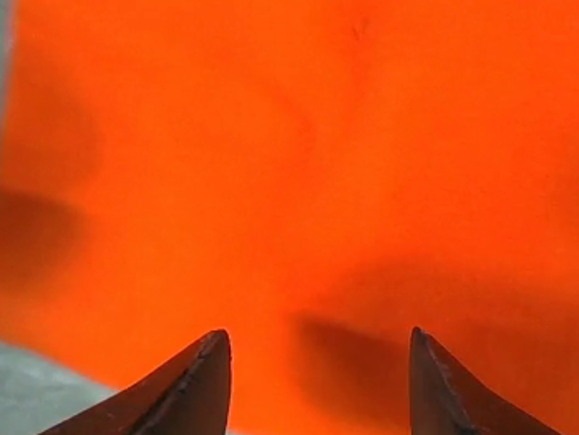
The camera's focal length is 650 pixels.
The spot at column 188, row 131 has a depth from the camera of 19.5cm.
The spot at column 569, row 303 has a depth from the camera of 17.0cm.
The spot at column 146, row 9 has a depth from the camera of 19.3cm.
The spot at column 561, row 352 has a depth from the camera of 17.2cm.
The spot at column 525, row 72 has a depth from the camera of 16.7cm.
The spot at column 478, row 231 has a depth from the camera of 17.5cm.
